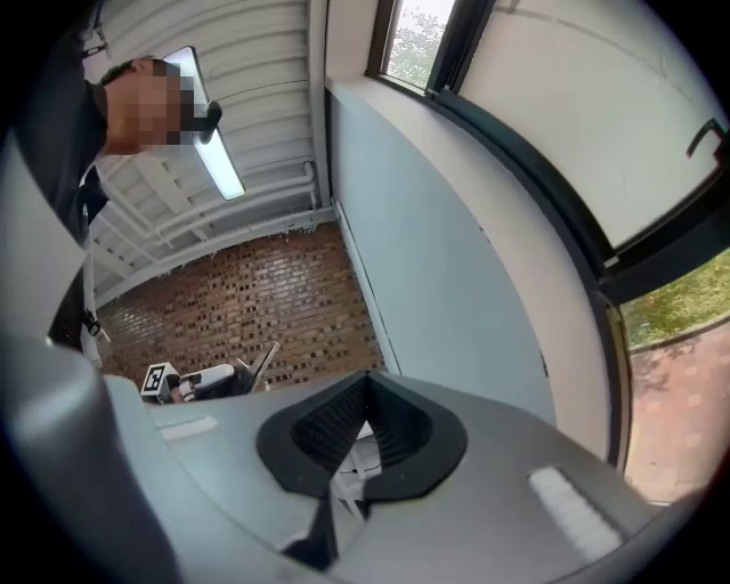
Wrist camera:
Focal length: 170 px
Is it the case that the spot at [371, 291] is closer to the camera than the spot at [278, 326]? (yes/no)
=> Yes.
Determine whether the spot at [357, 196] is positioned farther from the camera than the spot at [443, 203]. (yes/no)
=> Yes.
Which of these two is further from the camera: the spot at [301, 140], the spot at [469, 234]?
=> The spot at [301, 140] is more distant.
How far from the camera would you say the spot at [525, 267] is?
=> Looks like 0.248m.
